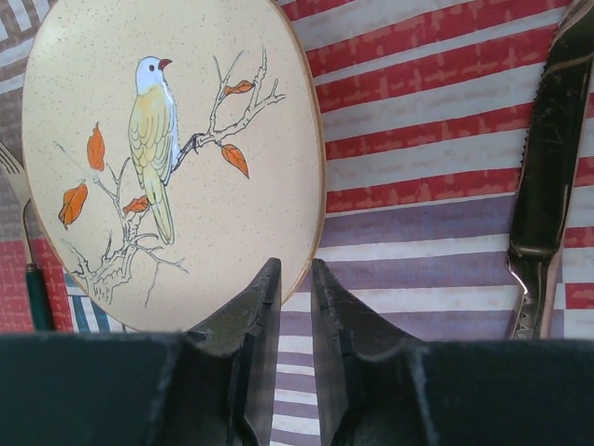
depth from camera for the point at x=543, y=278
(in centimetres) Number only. 15.2
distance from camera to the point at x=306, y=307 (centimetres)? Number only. 20.0
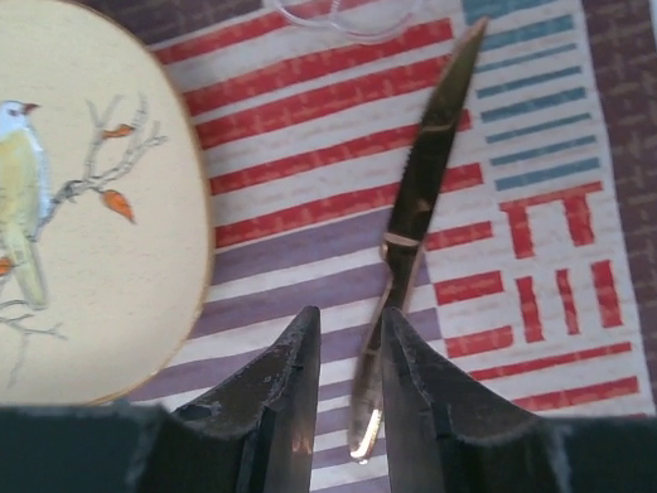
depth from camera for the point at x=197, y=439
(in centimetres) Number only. 4.0
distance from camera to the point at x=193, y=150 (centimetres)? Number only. 21.9
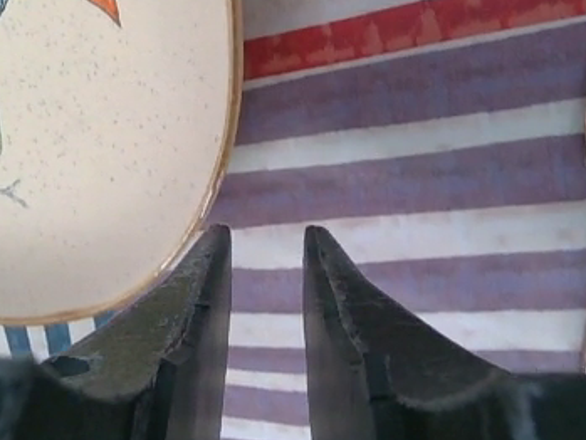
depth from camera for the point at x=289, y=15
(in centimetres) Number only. 16.7
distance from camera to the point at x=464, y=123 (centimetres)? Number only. 15.7
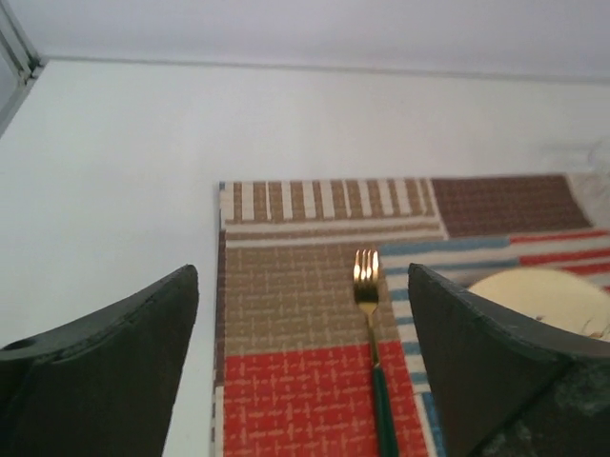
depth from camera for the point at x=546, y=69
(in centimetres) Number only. 61.8
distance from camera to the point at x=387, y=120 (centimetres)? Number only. 51.3
